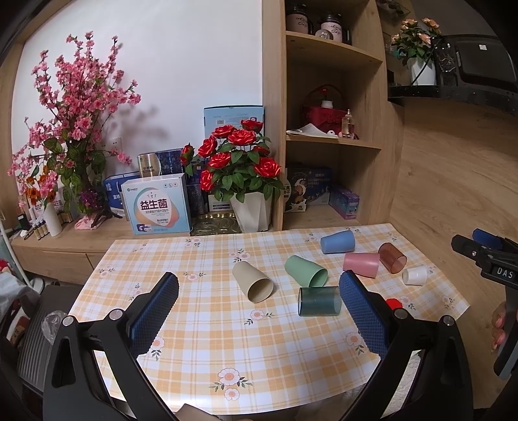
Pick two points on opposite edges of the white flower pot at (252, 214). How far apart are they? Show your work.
Real size ≈ 13.4 cm
Opposite edges: (235, 215), (270, 209)
Size in the image = sqrt((270 - 235)^2 + (215 - 209)^2) = 36 px
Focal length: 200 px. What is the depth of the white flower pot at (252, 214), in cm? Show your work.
Distance from the camera = focal length * real size / size in the image = 200 * 13.4 / 36 = 74.4 cm
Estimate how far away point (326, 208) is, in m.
1.016
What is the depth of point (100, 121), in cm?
72.6
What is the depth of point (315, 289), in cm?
40.9
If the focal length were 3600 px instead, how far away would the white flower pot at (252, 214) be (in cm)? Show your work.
Distance from the camera = focal length * real size / size in the image = 3600 * 13.4 / 36 = 1340.0 cm
